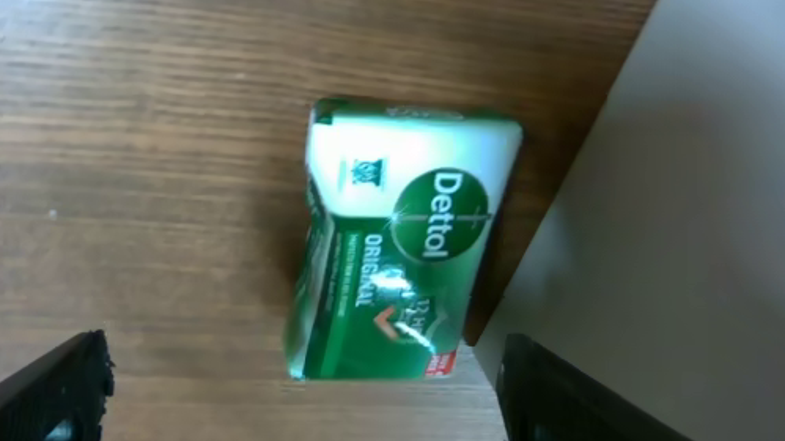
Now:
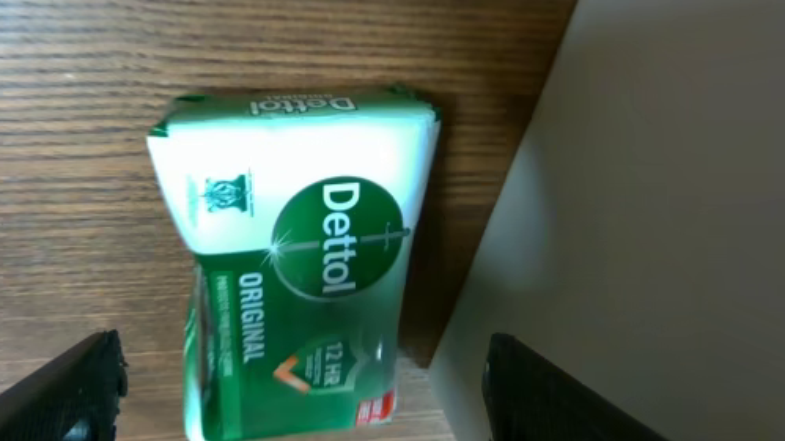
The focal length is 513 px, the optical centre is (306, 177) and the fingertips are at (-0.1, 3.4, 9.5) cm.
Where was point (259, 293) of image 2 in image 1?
[377, 251]
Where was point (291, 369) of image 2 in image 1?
[388, 317]
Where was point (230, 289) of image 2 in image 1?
[357, 244]
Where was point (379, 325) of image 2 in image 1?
[458, 289]
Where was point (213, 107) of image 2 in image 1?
[360, 108]
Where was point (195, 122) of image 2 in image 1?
[352, 116]
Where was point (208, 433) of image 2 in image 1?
[308, 369]
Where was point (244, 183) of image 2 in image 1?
[381, 165]
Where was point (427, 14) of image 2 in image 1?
[512, 55]
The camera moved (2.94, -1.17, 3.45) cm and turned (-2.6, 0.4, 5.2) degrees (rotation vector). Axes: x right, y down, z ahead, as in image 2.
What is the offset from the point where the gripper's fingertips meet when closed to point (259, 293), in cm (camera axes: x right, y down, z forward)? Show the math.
Same point in image 1: (377, 251)
Lens distortion: small
With the camera's turn undone = (377, 251) rotated by (2.6, -0.4, -5.2) degrees = (378, 221)
Shift in x = 378 - 259 = 119 px
Pixels from centre = 378 - 306 = 72 px
Depth = (focal length * move right - pixels from centre * move ahead) / shift = (513 * 2.94 - 72 * 3.45) / 119 = (1508.22 - 248.4) / 119 = 1259.82 / 119 = 10.6 cm
Right of the camera = (x - centre x) * depth / focal length = (259 - 306) * 10.6 / 513 = -1.0 cm
Down from the camera = (y - centre y) * depth / focal length = (293 - 177) * 10.6 / 513 = 2.4 cm
Offset = (right, down, depth) - fingertips = (-1.0, 2.4, 10.6) - (-0.1, 3.4, 9.5) = (-0.9, -1.0, 1.1) cm
Would the fingertips close on that exact spot? maybe
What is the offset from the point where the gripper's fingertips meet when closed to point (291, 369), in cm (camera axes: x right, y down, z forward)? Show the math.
Same point in image 1: (388, 317)
Lens distortion: small
With the camera's turn undone = (388, 317) rotated by (2.6, -0.4, -5.2) degrees = (395, 284)
Shift in x = 395 - 291 = 104 px
Pixels from centre = 395 - 306 = 89 px
Depth = (focal length * move right - pixels from centre * move ahead) / shift = (513 * 2.94 - 89 * 3.45) / 104 = (1508.22 - 307.05) / 104 = 1201.17 / 104 = 11.5 cm
Right of the camera = (x - centre x) * depth / focal length = (291 - 306) * 11.5 / 513 = -0.3 cm
Down from the camera = (y - centre y) * depth / focal length = (369 - 177) * 11.5 / 513 = 4.3 cm
Offset = (right, down, depth) - fingertips = (-0.3, 4.3, 11.5) - (-0.1, 3.4, 9.5) = (-0.2, 0.9, 2.0) cm
Would the fingertips close on that exact spot? maybe
